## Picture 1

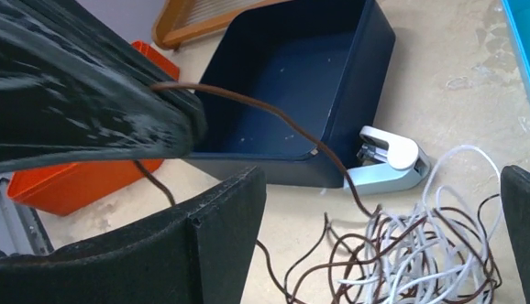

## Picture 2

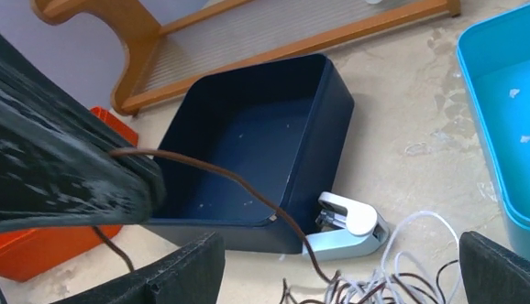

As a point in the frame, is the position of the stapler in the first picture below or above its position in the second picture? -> Above.
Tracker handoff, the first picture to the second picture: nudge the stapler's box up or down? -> Down.
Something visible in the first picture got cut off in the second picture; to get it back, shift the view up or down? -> Down.
